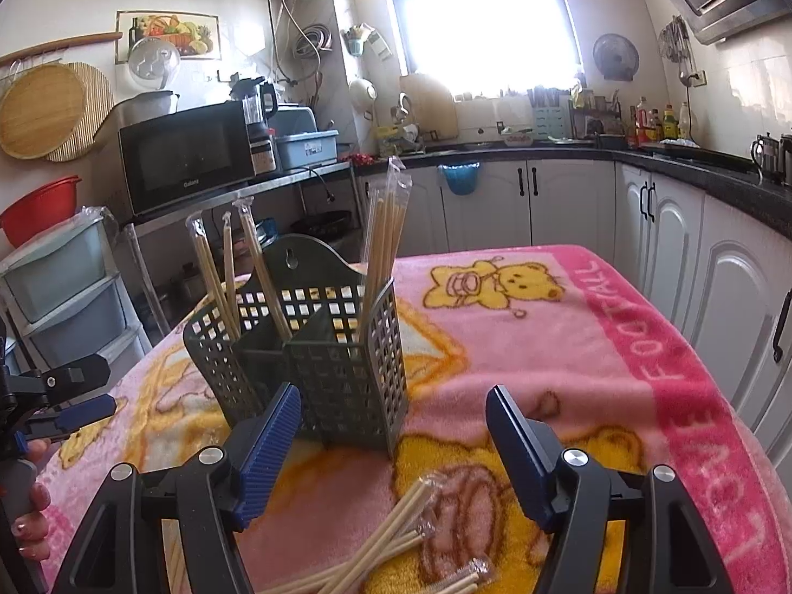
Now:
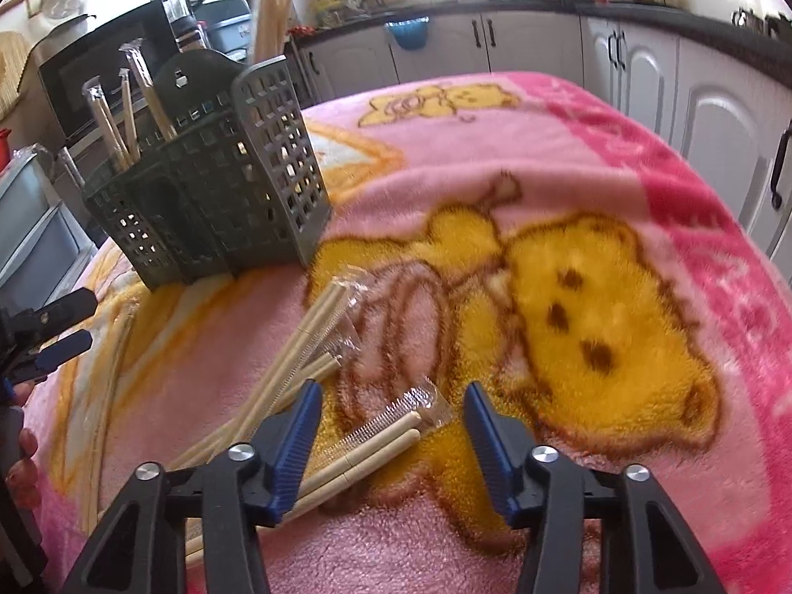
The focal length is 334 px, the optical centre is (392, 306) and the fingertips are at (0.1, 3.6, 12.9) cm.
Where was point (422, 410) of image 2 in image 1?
[479, 573]
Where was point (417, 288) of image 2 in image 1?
[479, 488]
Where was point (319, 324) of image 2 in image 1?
[409, 512]
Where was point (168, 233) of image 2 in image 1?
[267, 398]
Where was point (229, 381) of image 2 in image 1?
[328, 538]
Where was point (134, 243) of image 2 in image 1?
[228, 393]
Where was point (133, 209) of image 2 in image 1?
[237, 369]
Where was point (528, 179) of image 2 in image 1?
[567, 398]
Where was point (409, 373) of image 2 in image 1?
[471, 548]
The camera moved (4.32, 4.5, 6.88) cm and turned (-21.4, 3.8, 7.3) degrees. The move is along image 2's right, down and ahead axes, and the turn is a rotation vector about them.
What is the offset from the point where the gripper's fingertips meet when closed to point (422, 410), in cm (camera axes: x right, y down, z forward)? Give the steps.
Match in image 1: (479, 573)
Lens distortion: too large to triangulate
Depth by eye: about 12.4 cm
Right of the camera = (x - centre x) * depth / focal length = (422 - 392) * 12.4 / 334 = 1.1 cm
Down from the camera = (y - centre y) * depth / focal length = (410 - 306) * 12.4 / 334 = 3.9 cm
From the fingertips = (right, down, depth) - fingertips = (1.1, 3.9, 12.4) - (0.1, 3.6, 12.9) = (1.0, 0.3, -0.5) cm
Is that point where the fingertips would close? yes
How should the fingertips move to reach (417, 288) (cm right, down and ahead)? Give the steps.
Match in image 1: (479, 488)
Lens distortion: too large to triangulate
Depth by eye: about 16.6 cm
Right of the camera = (x - centre x) * depth / focal length = (417 - 392) * 16.6 / 334 = 1.2 cm
Down from the camera = (y - centre y) * depth / focal length = (288 - 306) * 16.6 / 334 = -0.9 cm
From the fingertips = (right, down, depth) - fingertips = (1.2, -0.9, 16.6) - (0.1, 3.6, 12.9) = (1.1, -4.5, 3.7) cm
Is that point where the fingertips would close? no
